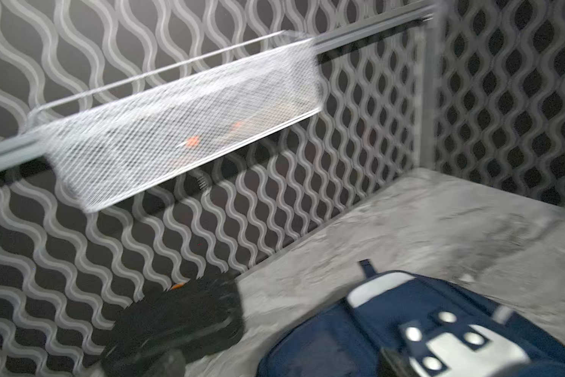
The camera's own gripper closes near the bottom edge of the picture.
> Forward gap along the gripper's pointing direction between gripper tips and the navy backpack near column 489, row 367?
Approx. 10.7 centimeters.
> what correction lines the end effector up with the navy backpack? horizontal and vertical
21.2 centimeters right; 15.8 centimeters down.
